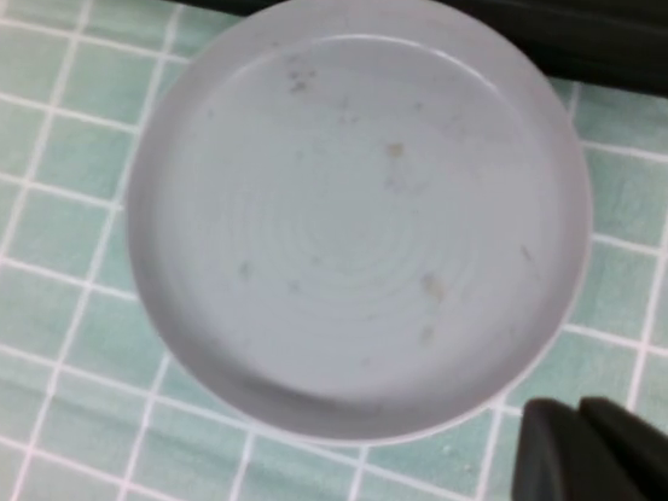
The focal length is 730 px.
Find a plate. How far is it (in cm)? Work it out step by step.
Location: (360, 210)
Opposite edges: (197, 379), (521, 54)
Span in pixels = sqrt((521 - 197)^2 + (379 - 54)^2) = 459 px
Physical span: about 19.6 cm
Depth = focal length * physical span / span in pixels = 730 * 19.6 / 459 = 31.2 cm
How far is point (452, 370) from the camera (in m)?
0.307
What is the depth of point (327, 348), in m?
0.320
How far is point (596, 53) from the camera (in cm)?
32.8
